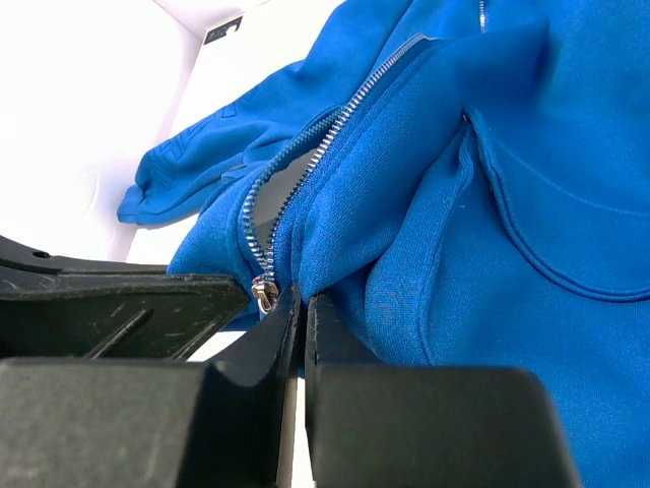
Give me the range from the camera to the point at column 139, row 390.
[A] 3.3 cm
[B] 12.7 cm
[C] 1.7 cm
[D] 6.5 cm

[A]

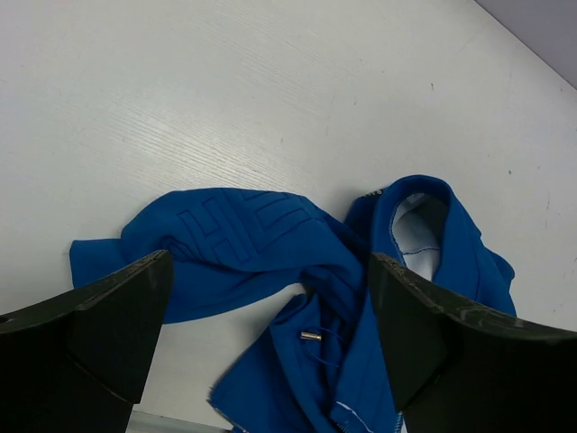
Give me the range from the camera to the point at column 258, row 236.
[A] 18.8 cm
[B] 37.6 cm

[B]

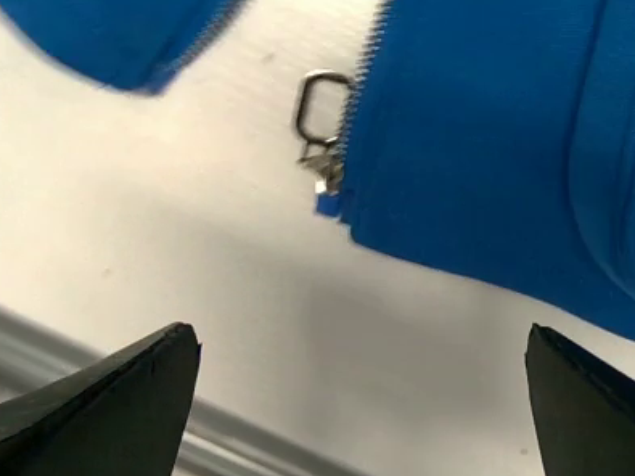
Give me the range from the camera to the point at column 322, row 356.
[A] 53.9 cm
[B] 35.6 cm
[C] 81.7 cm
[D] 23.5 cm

[D]

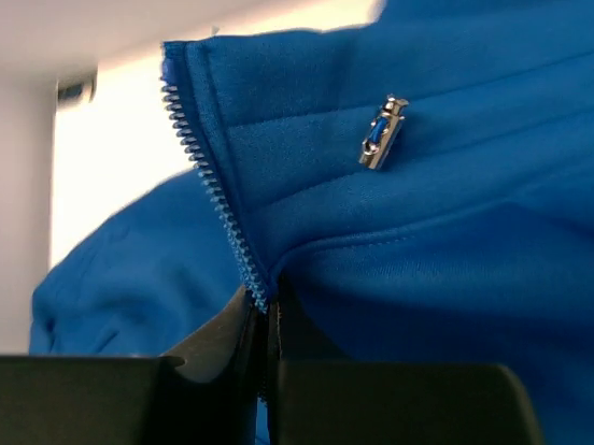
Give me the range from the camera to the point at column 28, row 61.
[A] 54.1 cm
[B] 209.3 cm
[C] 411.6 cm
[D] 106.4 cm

[A]

